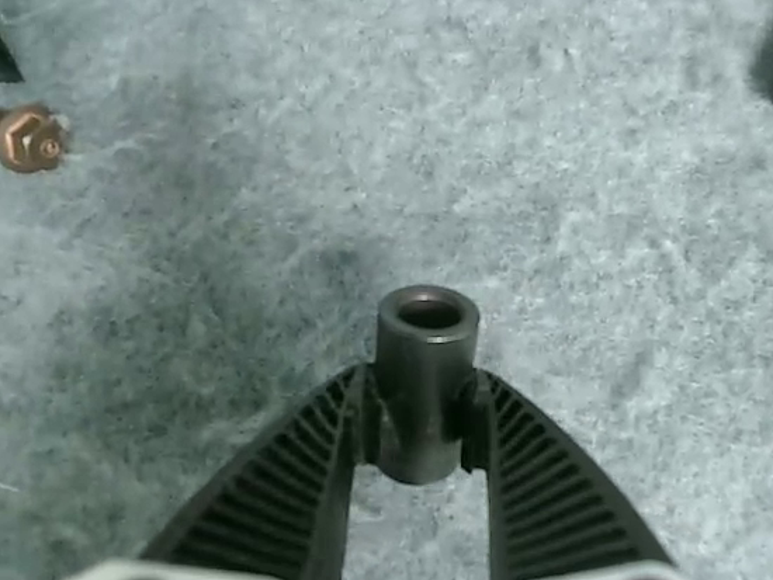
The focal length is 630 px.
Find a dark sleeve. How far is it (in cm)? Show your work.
Location: (427, 379)
Edges: (416, 484), (430, 285)
Size in the image = sqrt((430 - 416)**2 + (484 - 285)**2) = 199 px
Real size ~ 4.1 cm
Distance from the camera = focal length * real size / size in the image = 630 * 4.1 / 199 = 13.0 cm
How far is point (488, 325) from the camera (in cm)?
16.8
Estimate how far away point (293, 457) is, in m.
0.099
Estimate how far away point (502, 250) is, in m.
0.174
